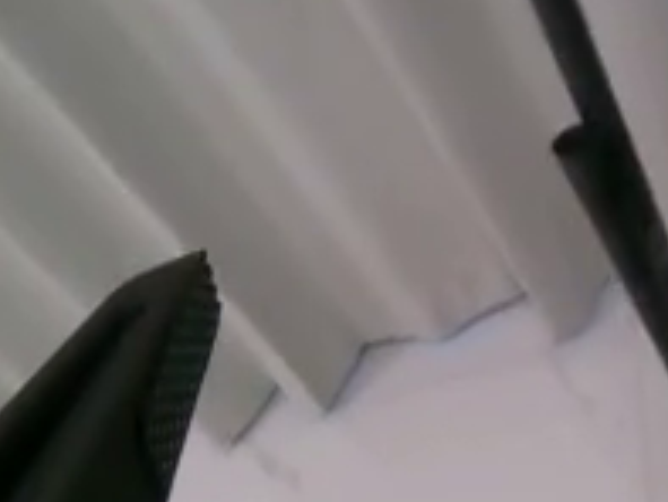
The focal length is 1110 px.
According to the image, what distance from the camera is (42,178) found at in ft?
4.717

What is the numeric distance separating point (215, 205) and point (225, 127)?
116 millimetres

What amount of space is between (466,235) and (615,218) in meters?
0.944

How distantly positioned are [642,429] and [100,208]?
73.8cm

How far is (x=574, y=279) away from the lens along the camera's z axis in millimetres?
1469

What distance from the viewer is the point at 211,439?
168.4 centimetres

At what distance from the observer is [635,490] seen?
1273mm

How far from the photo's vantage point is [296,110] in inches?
53.36

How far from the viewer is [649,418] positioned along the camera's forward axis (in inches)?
52.71

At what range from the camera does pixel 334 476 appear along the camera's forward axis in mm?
1549

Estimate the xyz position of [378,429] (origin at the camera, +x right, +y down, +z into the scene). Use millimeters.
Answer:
(67, 254, 1569)

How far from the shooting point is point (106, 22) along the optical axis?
1306mm

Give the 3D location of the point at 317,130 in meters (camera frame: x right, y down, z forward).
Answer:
(-0.013, -0.144, 1.375)

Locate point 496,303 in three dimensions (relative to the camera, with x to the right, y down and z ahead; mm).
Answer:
(236, 75, 1561)

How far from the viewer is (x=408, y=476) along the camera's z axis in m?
1.478
